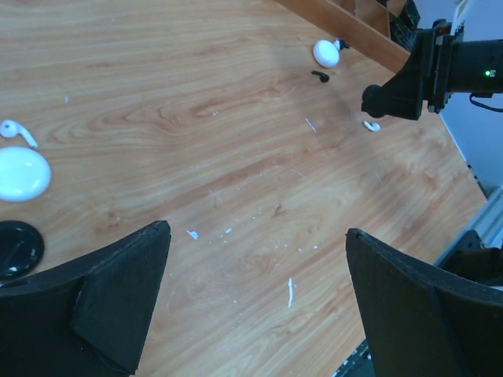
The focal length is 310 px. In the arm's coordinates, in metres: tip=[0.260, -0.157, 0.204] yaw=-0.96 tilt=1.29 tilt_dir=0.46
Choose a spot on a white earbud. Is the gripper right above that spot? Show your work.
White earbud: at (11, 129)
Going straight down, the gripper lands at: (168, 270)
Offset right in the picture ≈ -0.160 m
Offset up in the picture ≈ 0.112 m
Picture right, in the arm's axes = (cos(yaw), sin(yaw)) = (cos(-0.96), sin(-0.96)) = (0.574, -0.819)
Picture up, in the arm's axes = (-sin(yaw), cos(yaw)) = (0.819, 0.574)
Move = offset right × picture right + offset up × picture up = -0.160 × (0.574, -0.819) + 0.112 × (0.819, 0.574) = (0.000, 0.195) m
Target = tip + move = (0.260, -0.157) + (0.000, 0.195) = (0.260, 0.038) m
Length of the move = √(0.000² + 0.195²) = 0.195 m
Lined up (within 0.02 m)? 0.195 ≥ 0.02, so no
